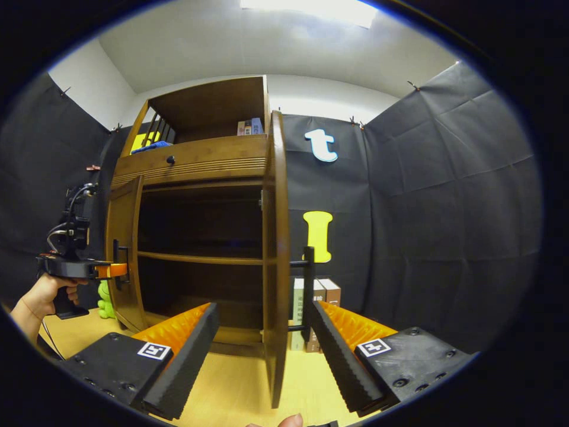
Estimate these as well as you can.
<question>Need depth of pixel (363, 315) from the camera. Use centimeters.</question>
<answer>94.6cm</answer>
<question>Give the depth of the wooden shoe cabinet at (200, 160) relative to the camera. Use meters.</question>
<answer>0.487m</answer>
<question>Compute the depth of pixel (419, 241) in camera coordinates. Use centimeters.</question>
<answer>70.9cm</answer>
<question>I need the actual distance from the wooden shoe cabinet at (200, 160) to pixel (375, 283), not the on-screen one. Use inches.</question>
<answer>43.0in</answer>
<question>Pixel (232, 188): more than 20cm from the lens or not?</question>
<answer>yes</answer>
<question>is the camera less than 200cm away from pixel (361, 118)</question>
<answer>yes</answer>
